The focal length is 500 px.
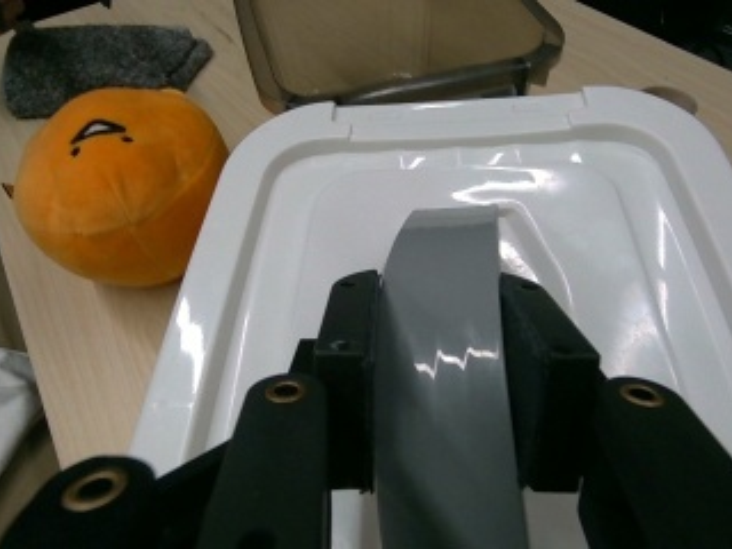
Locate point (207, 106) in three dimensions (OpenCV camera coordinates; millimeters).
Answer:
(-148, -156, 467)

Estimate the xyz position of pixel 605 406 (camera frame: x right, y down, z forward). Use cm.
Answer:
(3.2, 1.8, 6.6)

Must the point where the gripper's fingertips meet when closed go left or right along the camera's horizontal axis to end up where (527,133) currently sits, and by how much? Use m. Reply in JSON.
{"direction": "right", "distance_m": 0.045}

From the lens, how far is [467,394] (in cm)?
7.8

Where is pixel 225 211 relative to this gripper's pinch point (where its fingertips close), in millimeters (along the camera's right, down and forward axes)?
(-62, -29, 64)

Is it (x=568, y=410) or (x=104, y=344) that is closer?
(x=568, y=410)

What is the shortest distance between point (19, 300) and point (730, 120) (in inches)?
22.19

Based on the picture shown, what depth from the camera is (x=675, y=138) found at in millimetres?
165

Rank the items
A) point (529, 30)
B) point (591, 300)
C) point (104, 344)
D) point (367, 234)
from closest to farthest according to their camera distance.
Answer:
point (591, 300)
point (367, 234)
point (529, 30)
point (104, 344)

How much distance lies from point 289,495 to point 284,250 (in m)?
0.12

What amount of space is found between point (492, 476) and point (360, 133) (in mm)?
139

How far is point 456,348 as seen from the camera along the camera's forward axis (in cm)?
8.2

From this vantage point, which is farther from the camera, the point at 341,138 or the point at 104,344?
the point at 104,344

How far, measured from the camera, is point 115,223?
0.26 metres

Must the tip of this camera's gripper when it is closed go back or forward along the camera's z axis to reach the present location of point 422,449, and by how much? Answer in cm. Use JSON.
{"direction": "back", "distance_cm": 3.6}

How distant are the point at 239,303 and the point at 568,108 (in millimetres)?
136

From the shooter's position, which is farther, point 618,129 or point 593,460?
point 618,129

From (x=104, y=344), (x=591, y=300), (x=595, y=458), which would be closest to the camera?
(x=595, y=458)

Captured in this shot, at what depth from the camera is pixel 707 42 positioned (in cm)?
172.6

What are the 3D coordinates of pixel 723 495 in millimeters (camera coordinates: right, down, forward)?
(37, 23, 50)

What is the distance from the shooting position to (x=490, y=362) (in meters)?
0.08

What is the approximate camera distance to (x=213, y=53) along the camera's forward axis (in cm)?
52.5

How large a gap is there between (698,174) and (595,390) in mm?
123

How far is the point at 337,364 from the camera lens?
0.238 feet

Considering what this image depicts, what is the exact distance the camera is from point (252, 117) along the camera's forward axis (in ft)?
1.48

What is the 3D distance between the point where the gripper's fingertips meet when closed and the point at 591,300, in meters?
0.06

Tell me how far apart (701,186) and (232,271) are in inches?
5.82
